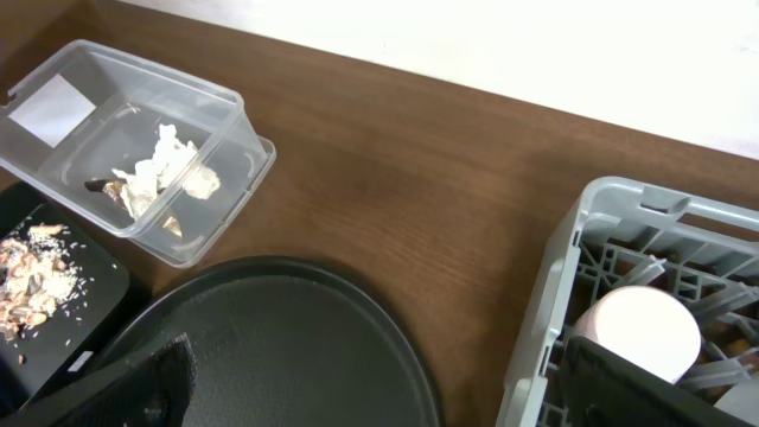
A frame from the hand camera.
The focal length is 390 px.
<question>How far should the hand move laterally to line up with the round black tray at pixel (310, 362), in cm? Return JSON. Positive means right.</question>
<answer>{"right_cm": -6.4}</answer>
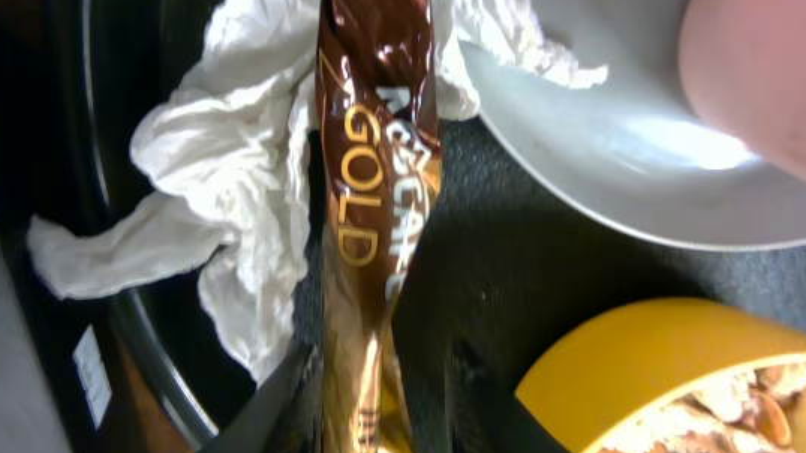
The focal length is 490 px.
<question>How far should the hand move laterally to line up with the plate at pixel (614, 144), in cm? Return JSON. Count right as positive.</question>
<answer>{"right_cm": 6.3}</answer>
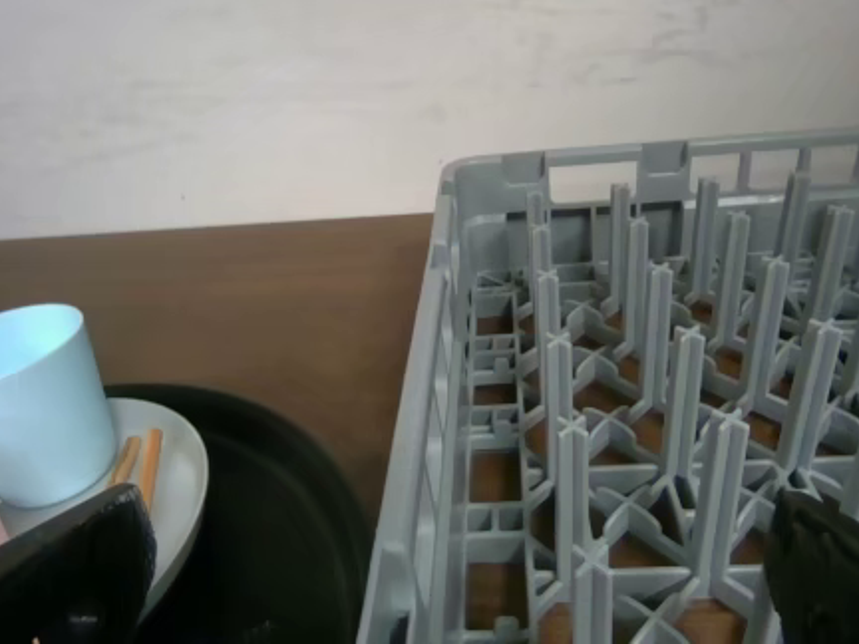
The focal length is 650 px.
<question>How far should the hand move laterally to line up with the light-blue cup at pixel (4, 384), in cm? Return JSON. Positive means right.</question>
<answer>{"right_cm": -19.8}</answer>
